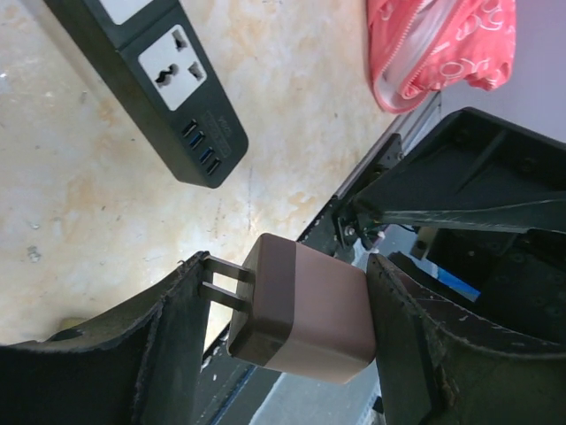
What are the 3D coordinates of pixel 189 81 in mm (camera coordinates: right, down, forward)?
(-53, -74, 218)

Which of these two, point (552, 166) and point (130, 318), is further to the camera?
point (552, 166)

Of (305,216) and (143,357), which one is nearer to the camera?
(143,357)

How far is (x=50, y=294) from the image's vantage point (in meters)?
0.210

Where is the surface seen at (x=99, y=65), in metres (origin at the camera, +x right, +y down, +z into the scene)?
(-0.095, -0.076, 0.197)

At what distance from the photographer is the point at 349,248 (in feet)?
1.630

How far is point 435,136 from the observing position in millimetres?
167

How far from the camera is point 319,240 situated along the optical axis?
44.5 centimetres

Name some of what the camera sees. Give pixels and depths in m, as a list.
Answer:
- pinkish-brown plug [310,311]: 0.124 m
- desk [14,176]: 0.185 m
- black power strip [164,79]: 0.211 m

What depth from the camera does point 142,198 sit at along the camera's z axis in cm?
24.5

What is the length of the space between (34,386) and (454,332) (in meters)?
0.071

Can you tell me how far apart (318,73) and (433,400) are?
0.346 meters

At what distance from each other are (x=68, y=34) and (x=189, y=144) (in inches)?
3.15

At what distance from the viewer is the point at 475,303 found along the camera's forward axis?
0.199 metres

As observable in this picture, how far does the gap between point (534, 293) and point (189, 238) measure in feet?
0.714

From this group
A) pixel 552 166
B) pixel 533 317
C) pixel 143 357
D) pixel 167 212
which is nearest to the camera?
pixel 143 357

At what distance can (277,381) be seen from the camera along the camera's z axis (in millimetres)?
424

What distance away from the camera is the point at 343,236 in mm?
477
